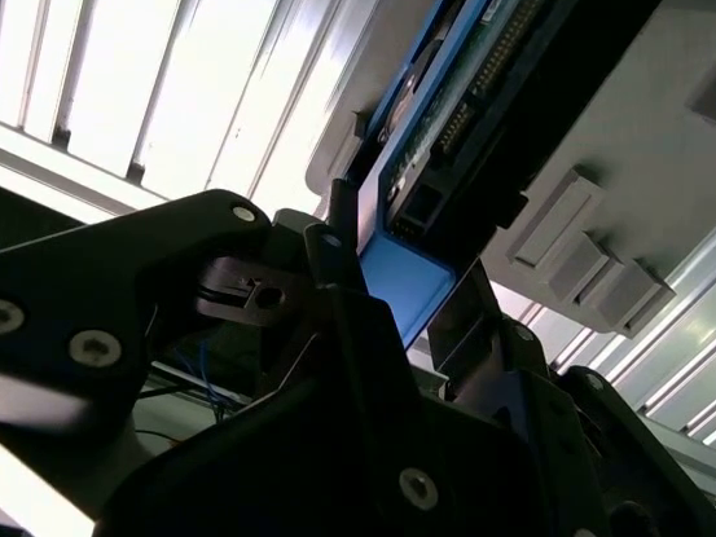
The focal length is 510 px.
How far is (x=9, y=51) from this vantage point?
0.245 m

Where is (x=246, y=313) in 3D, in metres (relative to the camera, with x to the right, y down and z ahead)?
(-0.023, 0.009, 0.106)

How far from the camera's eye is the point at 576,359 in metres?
0.326

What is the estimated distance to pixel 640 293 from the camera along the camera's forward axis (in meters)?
0.269

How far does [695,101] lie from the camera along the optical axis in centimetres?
24.0

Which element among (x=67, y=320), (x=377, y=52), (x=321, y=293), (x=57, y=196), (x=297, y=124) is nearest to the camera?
(x=67, y=320)

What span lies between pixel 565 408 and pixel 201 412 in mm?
1324

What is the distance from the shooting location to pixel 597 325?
0.304 meters

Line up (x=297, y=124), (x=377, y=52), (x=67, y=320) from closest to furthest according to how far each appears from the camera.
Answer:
1. (x=67, y=320)
2. (x=377, y=52)
3. (x=297, y=124)

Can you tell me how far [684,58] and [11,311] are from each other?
273 mm

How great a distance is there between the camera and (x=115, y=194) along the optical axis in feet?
0.919

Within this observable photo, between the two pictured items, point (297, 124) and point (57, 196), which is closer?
point (297, 124)

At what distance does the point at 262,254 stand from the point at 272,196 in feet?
0.576

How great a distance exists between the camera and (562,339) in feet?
1.047

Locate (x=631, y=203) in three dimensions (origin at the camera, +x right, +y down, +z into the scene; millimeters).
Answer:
(143, -34, 266)

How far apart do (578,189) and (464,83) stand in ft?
0.553

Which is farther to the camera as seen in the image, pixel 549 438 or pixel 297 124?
pixel 297 124

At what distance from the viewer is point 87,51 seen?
0.799 ft

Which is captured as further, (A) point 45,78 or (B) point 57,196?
(B) point 57,196

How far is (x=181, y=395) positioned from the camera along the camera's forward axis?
4.181ft

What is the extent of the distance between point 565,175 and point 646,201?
4.8 cm

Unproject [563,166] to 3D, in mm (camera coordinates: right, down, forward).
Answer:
(103, -51, 255)

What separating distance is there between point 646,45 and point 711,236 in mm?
119
